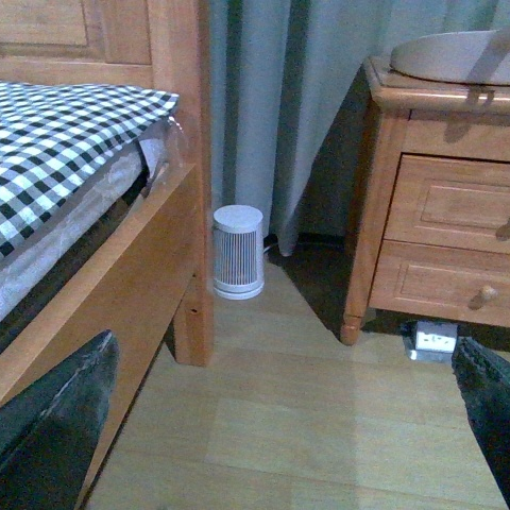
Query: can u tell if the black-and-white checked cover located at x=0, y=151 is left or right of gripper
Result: Left.
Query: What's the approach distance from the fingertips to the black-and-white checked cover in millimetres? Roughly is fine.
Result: 217 mm.
